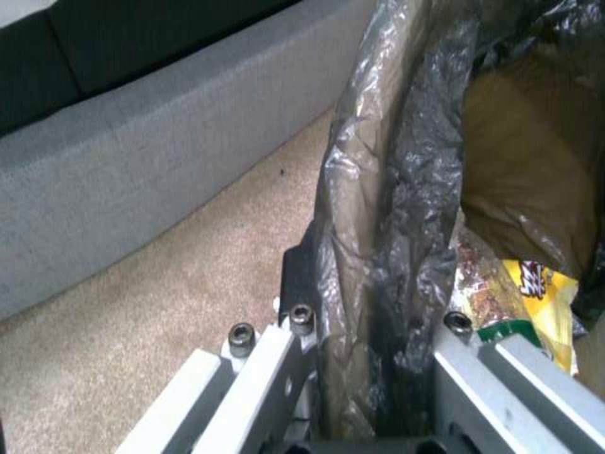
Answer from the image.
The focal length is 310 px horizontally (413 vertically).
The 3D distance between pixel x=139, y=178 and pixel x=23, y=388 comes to 228 millimetres.
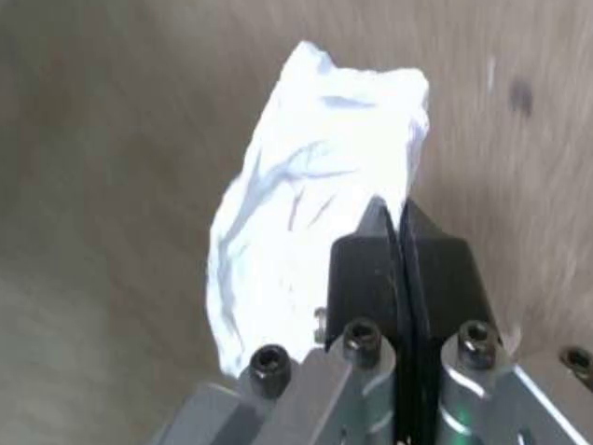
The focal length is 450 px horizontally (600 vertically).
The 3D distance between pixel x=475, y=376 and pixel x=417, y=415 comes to 21 millimetres.
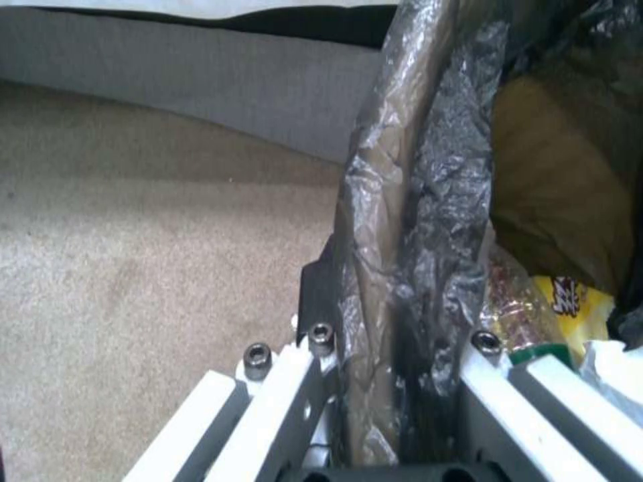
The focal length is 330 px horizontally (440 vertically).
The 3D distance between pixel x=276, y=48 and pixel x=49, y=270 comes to 390 millimetres.
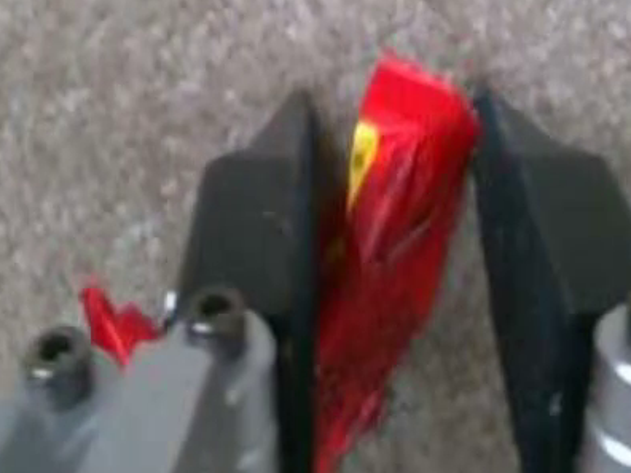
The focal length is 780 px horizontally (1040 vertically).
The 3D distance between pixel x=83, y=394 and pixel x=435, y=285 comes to 76 millimetres.
